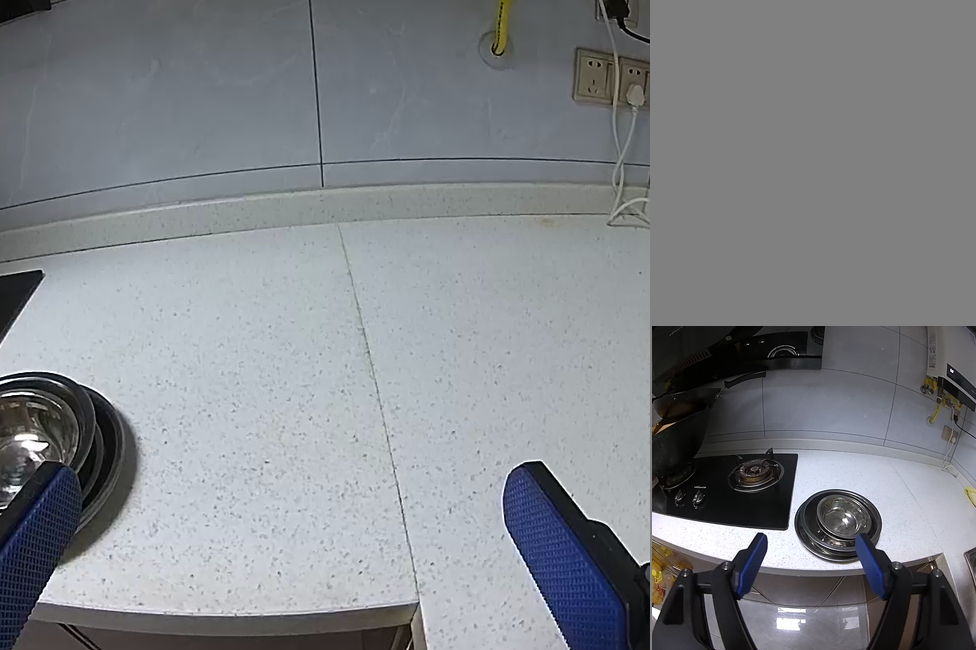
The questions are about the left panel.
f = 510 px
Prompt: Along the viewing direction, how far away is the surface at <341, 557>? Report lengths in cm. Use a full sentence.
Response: Along the camera's viewing axis, the surface at <341, 557> is 29.8 cm out.

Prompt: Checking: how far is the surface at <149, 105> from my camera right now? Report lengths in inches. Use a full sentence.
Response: The distance between the lens and the surface at <149, 105> is 23.1 in.

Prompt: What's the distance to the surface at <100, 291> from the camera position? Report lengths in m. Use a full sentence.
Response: Along the camera's viewing axis, the surface at <100, 291> is 0.578 m out.

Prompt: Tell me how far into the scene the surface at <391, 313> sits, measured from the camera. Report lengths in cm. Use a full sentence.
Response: In this image, the depth of the surface at <391, 313> is roughly 51.7 cm.

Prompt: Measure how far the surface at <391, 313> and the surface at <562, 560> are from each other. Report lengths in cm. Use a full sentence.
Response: The Euclidean distance from the surface at <391, 313> to the surface at <562, 560> measures 44.0 cm.

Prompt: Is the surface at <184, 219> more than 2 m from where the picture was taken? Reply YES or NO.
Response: NO

